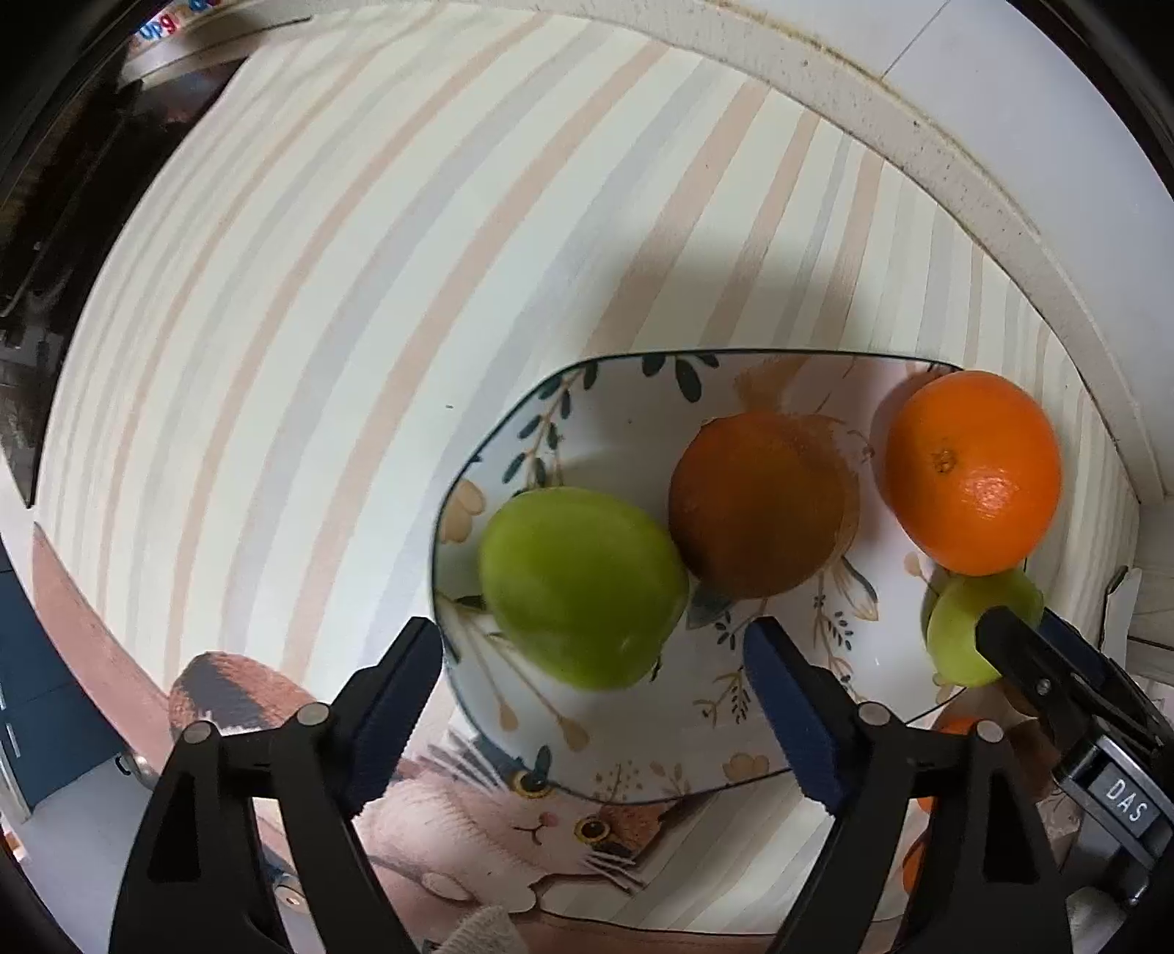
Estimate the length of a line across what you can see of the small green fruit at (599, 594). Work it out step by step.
Real size ~ 6.1 cm
Endpoints: (485, 532), (670, 633)
Size in pixels = sqrt((670 - 485)**2 + (633 - 532)**2) = 211 px
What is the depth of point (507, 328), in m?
0.16
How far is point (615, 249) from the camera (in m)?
0.16
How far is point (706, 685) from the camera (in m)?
0.16
